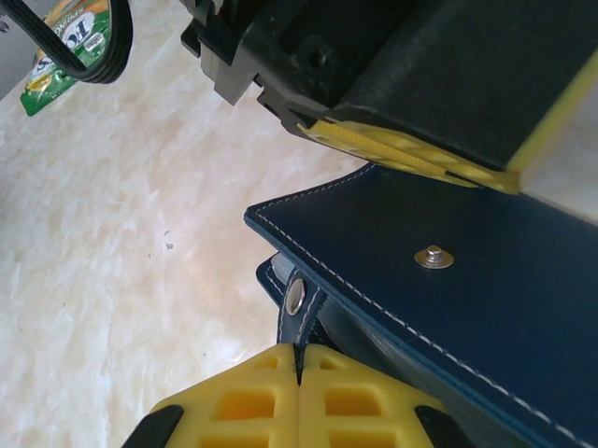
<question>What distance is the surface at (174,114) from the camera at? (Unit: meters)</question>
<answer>0.249m</answer>
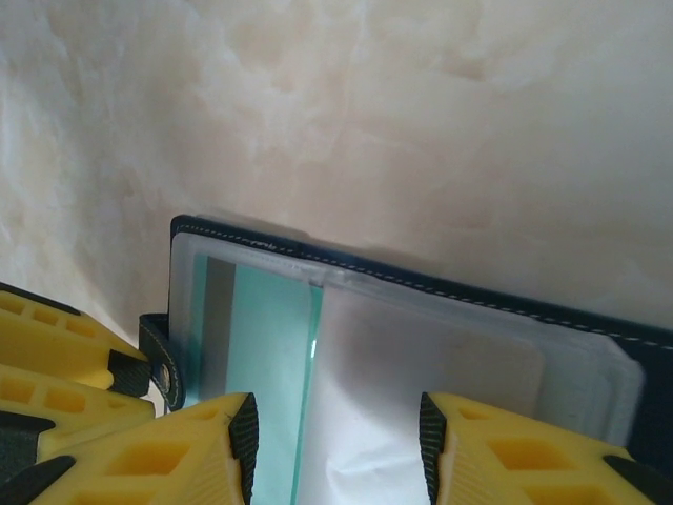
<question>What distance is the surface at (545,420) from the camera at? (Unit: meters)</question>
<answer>0.085m</answer>
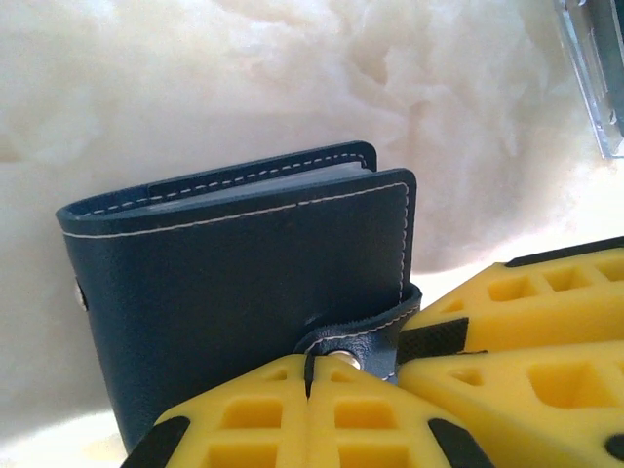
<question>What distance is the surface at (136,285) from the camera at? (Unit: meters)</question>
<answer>0.068m</answer>
